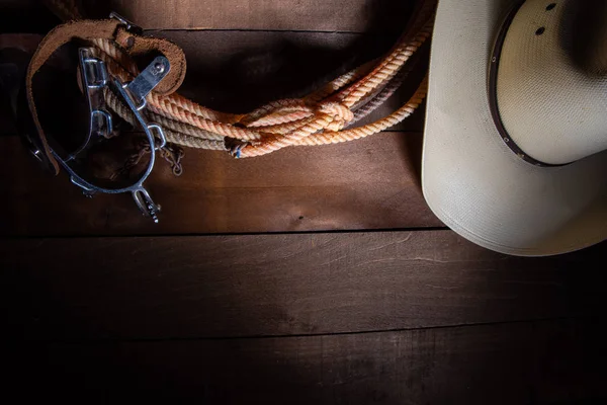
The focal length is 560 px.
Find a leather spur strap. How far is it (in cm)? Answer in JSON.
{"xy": [98, 33], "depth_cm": 43.8}
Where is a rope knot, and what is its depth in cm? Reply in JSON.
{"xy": [337, 114], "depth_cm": 47.1}
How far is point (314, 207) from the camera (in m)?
0.55
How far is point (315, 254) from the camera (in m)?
0.56
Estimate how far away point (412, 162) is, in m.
0.56
